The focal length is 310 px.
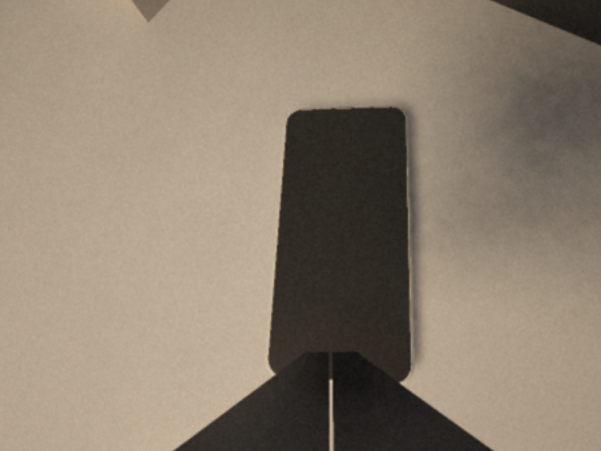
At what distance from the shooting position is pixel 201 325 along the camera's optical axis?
17.9 centimetres

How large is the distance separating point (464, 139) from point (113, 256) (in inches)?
8.77

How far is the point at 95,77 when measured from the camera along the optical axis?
0.809 ft

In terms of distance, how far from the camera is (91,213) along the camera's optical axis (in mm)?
215

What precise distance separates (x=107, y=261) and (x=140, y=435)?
3.94 inches

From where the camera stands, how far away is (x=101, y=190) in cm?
21.8

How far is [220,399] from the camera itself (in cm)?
16.6

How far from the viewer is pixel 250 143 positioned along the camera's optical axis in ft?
0.68

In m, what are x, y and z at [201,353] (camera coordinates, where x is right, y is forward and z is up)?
(-0.053, 0.175, -0.071)

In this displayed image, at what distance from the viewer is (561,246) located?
151mm

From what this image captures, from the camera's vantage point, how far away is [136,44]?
24.8 cm

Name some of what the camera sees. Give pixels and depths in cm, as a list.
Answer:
- phone (343, 240): 16.8 cm

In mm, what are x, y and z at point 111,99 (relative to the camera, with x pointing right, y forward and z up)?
(-130, 238, 87)
